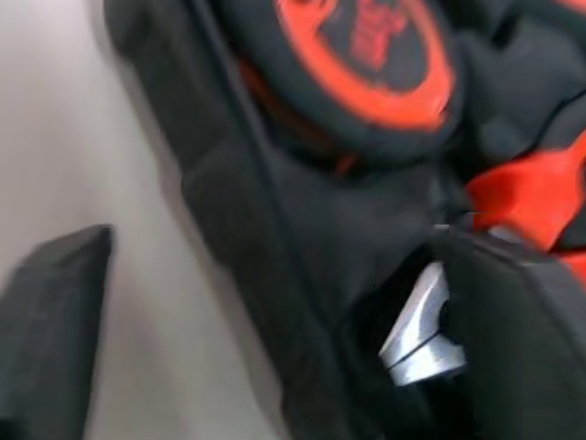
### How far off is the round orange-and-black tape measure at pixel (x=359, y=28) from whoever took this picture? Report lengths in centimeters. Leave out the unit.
12.3

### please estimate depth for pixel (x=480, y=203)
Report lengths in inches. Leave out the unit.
5.5

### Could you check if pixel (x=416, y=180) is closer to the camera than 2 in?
No.

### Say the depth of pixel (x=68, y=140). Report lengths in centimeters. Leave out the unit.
11.4

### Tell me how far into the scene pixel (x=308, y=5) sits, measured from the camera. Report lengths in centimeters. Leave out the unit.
11.8

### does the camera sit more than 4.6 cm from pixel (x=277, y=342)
Yes.

